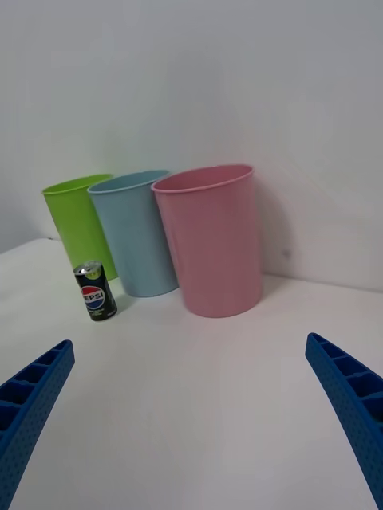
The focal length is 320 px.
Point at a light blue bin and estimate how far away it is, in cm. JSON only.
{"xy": [131, 220], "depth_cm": 55.6}
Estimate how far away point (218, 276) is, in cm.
48.7
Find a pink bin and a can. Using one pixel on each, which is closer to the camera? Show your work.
Pink bin: at (211, 229), depth ≈ 45.2 cm
Can: at (92, 280), depth ≈ 54.6 cm
Depths: 45.2 < 54.6
Closer: pink bin
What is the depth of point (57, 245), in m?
1.056
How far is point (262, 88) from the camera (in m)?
0.477
